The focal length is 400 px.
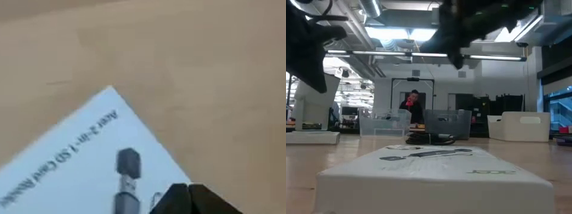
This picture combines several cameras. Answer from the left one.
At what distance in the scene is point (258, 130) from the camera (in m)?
0.228

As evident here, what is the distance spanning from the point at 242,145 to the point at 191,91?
1.66 inches

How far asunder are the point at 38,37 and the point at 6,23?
1.7 centimetres

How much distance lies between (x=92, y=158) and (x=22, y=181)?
0.033m

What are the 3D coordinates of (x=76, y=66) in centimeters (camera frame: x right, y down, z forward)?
(-3.5, -2.1, 20.9)

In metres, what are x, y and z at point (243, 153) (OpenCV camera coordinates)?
(0.057, 0.027, 0.223)

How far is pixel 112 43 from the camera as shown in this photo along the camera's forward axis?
21.8 centimetres

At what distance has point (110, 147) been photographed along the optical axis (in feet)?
0.613

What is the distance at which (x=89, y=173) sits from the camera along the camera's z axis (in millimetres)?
182

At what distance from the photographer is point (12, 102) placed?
0.196 m

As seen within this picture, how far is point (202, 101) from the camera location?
0.734ft

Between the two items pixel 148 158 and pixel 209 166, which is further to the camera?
pixel 209 166

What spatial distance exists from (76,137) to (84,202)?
3.1 centimetres

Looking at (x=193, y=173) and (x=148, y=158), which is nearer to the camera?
(x=148, y=158)

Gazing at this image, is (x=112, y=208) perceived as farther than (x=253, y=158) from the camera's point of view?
No

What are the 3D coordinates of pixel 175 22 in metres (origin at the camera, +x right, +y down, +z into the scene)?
(0.019, -0.048, 0.232)

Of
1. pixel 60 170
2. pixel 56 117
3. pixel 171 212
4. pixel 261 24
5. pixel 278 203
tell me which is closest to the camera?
pixel 171 212

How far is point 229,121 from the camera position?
0.225 metres

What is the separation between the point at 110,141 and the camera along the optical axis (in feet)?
0.615

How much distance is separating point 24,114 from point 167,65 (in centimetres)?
8.2

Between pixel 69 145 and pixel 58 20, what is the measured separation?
7.2cm

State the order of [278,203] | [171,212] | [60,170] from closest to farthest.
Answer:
[171,212] < [60,170] < [278,203]

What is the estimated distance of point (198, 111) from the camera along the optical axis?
0.222 metres
